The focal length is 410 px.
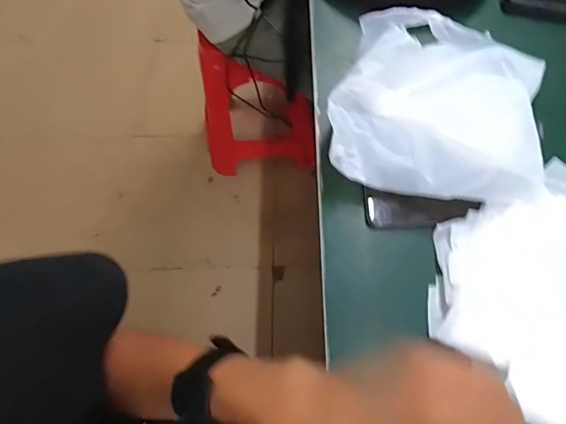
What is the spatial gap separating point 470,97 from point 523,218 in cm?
16.0

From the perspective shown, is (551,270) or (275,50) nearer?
(551,270)

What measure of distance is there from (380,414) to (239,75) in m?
0.994

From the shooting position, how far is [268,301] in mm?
1212

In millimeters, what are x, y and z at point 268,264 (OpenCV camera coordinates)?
(-43, 160, 1258)

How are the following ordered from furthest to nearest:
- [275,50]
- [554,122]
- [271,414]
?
[275,50] > [554,122] > [271,414]

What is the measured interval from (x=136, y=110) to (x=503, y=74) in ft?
7.053

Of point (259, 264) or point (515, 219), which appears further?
point (259, 264)

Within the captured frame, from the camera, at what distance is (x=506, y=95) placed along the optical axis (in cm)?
46.1

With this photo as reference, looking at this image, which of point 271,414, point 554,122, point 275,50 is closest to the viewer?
point 271,414

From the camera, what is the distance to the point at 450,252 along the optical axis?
1.295 ft

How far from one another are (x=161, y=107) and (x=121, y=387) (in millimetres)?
2198

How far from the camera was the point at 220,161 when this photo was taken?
137.9 cm

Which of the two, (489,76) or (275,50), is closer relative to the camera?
(489,76)

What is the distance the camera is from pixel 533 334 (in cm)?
35.5

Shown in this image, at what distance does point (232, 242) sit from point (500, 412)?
1.122m

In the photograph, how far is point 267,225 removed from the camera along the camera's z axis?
1309 mm

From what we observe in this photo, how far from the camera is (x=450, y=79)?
475 millimetres

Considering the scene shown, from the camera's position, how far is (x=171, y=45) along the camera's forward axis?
2099mm

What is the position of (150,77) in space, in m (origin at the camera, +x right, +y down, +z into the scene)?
(-0.694, -0.715, 2.225)

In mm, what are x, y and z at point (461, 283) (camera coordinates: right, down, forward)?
(171, 68, 376)

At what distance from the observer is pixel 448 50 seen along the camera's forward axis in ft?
1.587

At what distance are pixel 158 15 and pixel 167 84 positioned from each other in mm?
332
